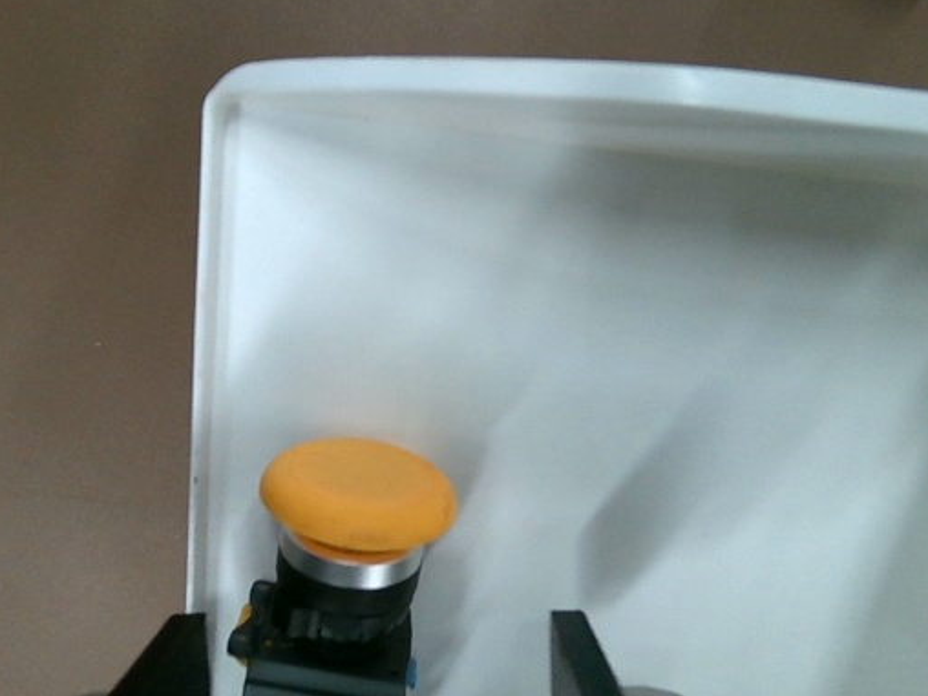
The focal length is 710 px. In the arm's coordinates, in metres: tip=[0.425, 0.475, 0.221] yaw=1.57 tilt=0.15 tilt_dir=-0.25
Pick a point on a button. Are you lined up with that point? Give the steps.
Button: pixel (342, 614)
Going straight down, the gripper lands at: (378, 634)
Gap right in the picture ≈ -0.005 m
Gap up in the picture ≈ 0.020 m
Picture right, in the arm's axes = (cos(yaw), sin(yaw)) = (cos(1.57), sin(1.57)) = (0.001, 1.000)
Picture up, in the arm's axes = (-sin(yaw), cos(yaw)) = (-1.000, 0.001)
Move = gap right × picture right + gap up × picture up = -0.005 × (0.001, 1.000) + 0.020 × (-1.000, 0.001) = (-0.020, -0.005) m
Goal = tip + move = (0.425, 0.475) + (-0.020, -0.005) = (0.405, 0.470) m
Distance to move = √((-0.020)² + (-0.005)²) = 0.021 m
Lined up (within 0.02 m)? 0.021 ≥ 0.02, so no
